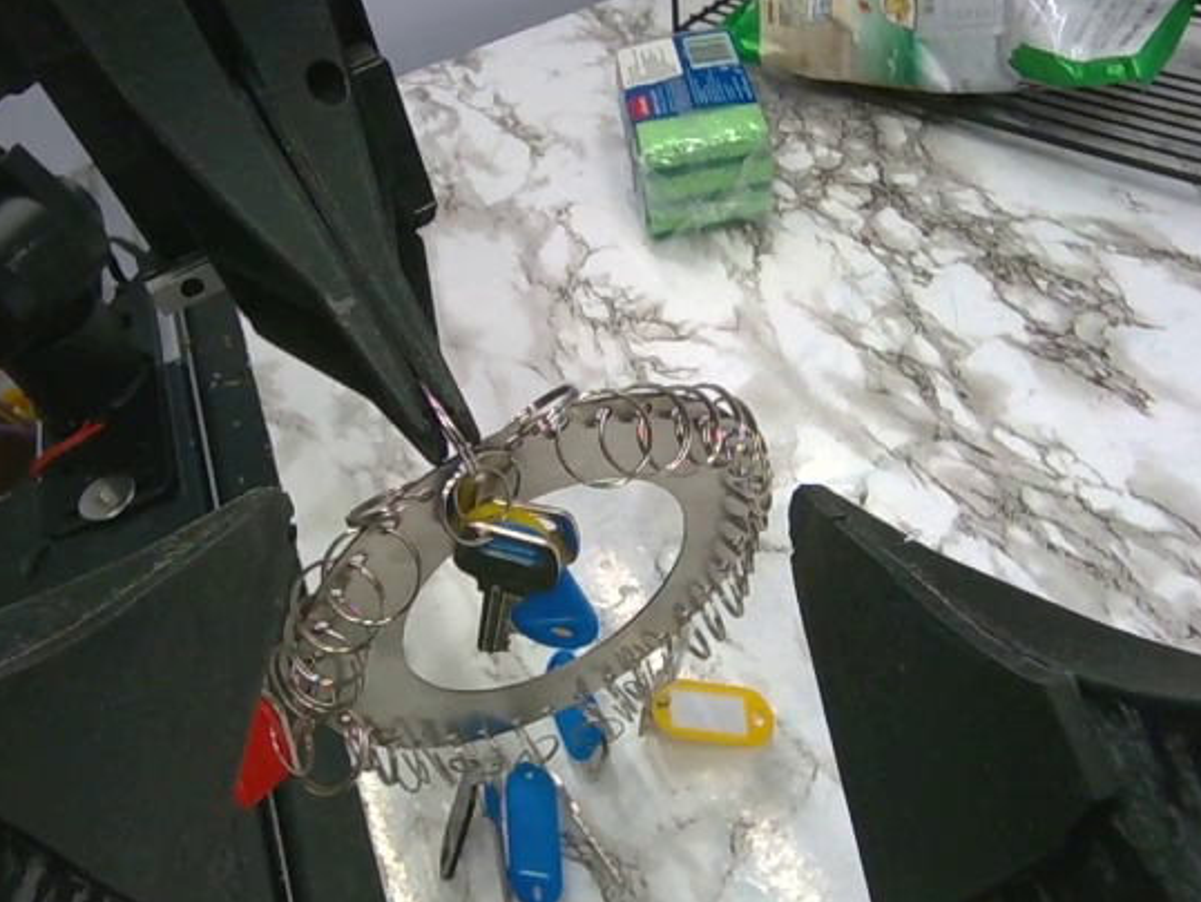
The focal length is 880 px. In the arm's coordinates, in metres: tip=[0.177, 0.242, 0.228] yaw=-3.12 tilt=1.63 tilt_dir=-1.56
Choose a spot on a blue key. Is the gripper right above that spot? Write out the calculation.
Blue key: pixel (556, 617)
Going straight down, the gripper lands at: (645, 872)
Offset right in the image ≈ -0.009 m
Offset up in the image ≈ 0.022 m
Image right, in the arm's axes = (cos(yaw), sin(yaw)) = (cos(-3.12), sin(-3.12)) = (-1.000, -0.022)
Image up, in the arm's axes = (-sin(yaw), cos(yaw)) = (0.022, -1.000)
Move = offset right × image right + offset up × image up = -0.009 × (-1.000, -0.022) + 0.022 × (0.022, -1.000) = (0.009, -0.022) m
Target = tip + move = (0.177, 0.242) + (0.009, -0.022) = (0.186, 0.220) m
Length of the move = √(0.009² + (-0.022)²) = 0.024 m
Lined up (within 0.02 m)? 0.024 ≥ 0.02, so no
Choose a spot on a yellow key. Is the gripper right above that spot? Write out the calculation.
Yellow key: pixel (711, 713)
Going straight down, the gripper lands at: (645, 872)
Offset right in the image ≈ 0.029 m
Offset up in the image ≈ 0.053 m
Image right, in the arm's axes = (cos(yaw), sin(yaw)) = (cos(-3.12), sin(-3.12)) = (-1.000, -0.022)
Image up, in the arm's axes = (-sin(yaw), cos(yaw)) = (0.022, -1.000)
Move = offset right × image right + offset up × image up = 0.029 × (-1.000, -0.022) + 0.053 × (0.022, -1.000) = (-0.028, -0.054) m
Target = tip + move = (0.177, 0.242) + (-0.028, -0.054) = (0.149, 0.188) m
Length of the move = √((-0.028)² + (-0.054)²) = 0.061 m
Lined up (within 0.02 m)? 0.061 ≥ 0.02, so no
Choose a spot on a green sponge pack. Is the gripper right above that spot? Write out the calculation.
Green sponge pack: pixel (702, 144)
Going straight down, the gripper lands at: (645, 872)
Offset right in the image ≈ 0.061 m
Offset up in the image ≈ 0.342 m
Image right, in the arm's axes = (cos(yaw), sin(yaw)) = (cos(-3.12), sin(-3.12)) = (-1.000, -0.022)
Image up, in the arm's axes = (-sin(yaw), cos(yaw)) = (0.022, -1.000)
Move = offset right × image right + offset up × image up = 0.061 × (-1.000, -0.022) + 0.342 × (0.022, -1.000) = (-0.053, -0.343) m
Target = tip + move = (0.177, 0.242) + (-0.053, -0.343) = (0.124, -0.101) m
Length of the move = √((-0.053)² + (-0.343)²) = 0.347 m
Lined up (within 0.02 m)? 0.347 ≥ 0.02, so no
